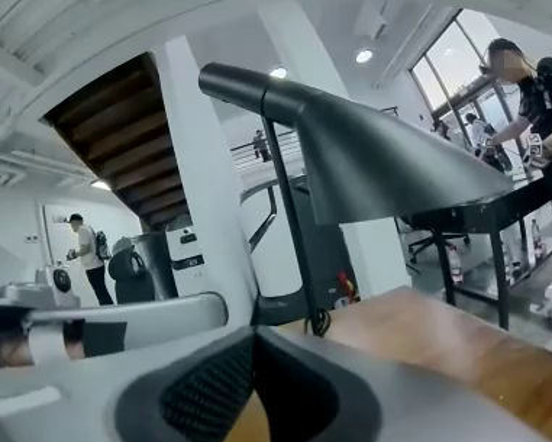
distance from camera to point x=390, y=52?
I'd say 550.0cm.
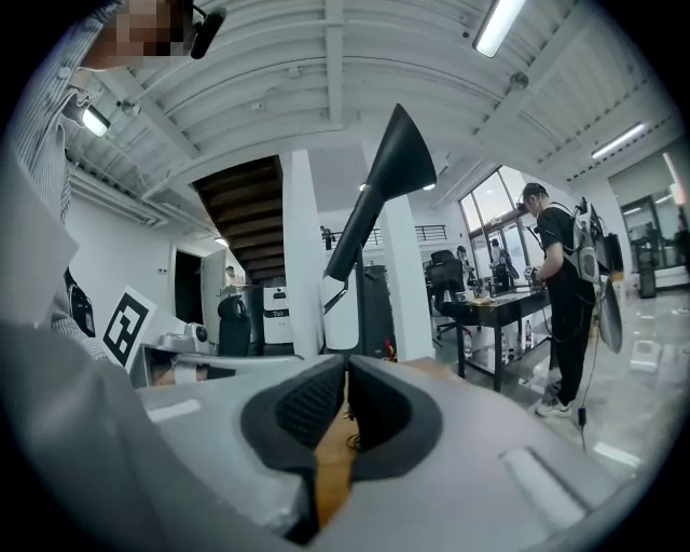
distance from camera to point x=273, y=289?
I'd say 199.6cm.
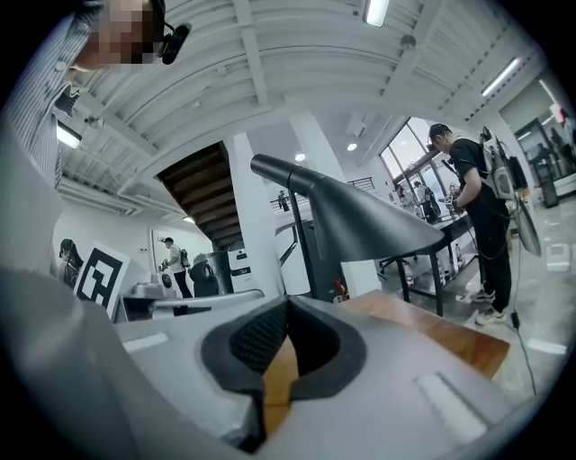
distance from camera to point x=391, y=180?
I'd say 621.3cm.
